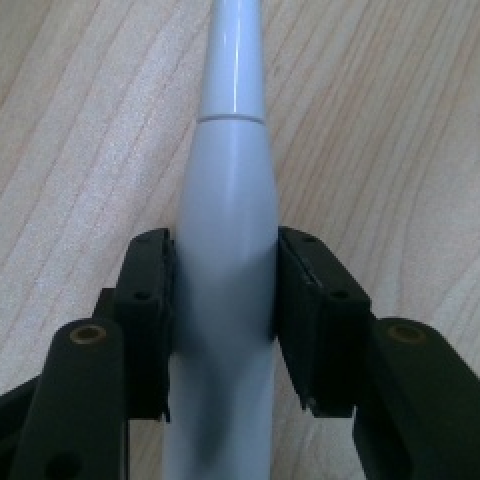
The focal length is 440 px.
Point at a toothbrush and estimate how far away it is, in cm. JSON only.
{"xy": [227, 249], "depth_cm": 8.7}
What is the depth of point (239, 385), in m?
0.09
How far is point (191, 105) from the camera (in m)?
0.11
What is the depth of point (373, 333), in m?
0.07
